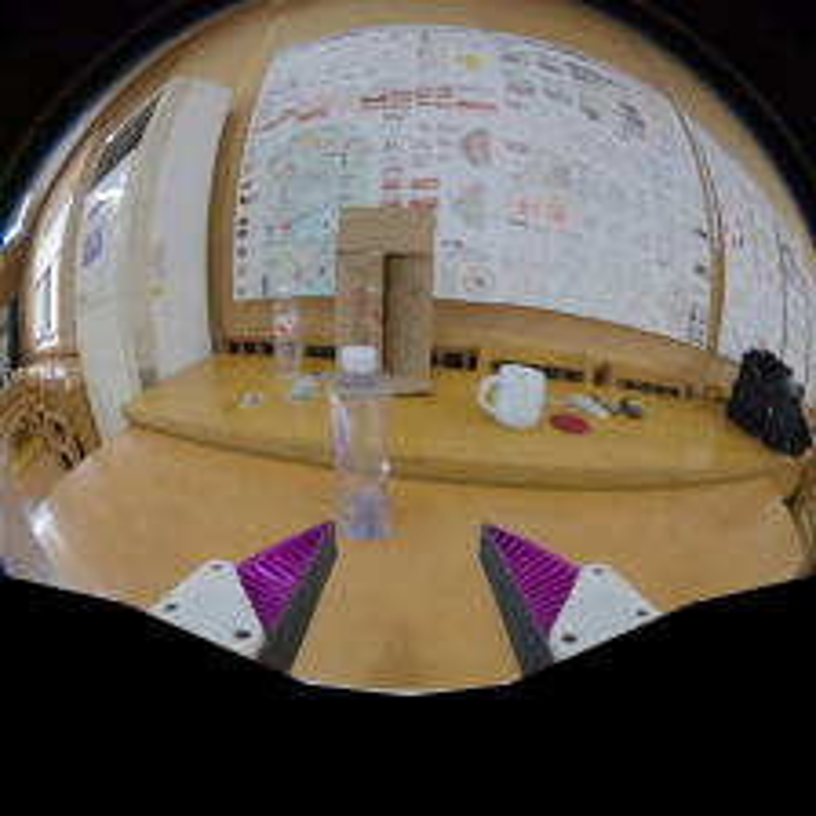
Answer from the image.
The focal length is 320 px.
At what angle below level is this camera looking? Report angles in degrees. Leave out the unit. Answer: 25
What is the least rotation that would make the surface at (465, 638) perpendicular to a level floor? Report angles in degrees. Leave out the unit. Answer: 90
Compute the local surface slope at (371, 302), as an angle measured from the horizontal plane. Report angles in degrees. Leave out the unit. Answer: 89
